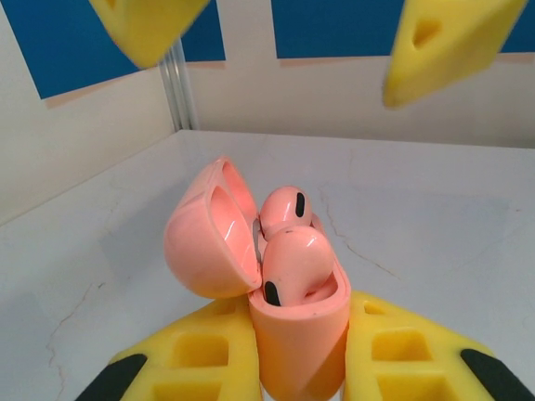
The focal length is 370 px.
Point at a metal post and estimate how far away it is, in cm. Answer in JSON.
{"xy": [173, 95], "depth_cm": 76.3}
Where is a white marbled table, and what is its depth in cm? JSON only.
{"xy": [455, 220], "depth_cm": 38.2}
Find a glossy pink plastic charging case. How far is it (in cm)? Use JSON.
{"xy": [295, 331], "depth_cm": 6.7}
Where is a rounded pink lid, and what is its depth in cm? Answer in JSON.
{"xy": [206, 234], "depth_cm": 6.5}
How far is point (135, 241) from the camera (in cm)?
40.2
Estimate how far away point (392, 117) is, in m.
0.640
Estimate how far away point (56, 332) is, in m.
0.294
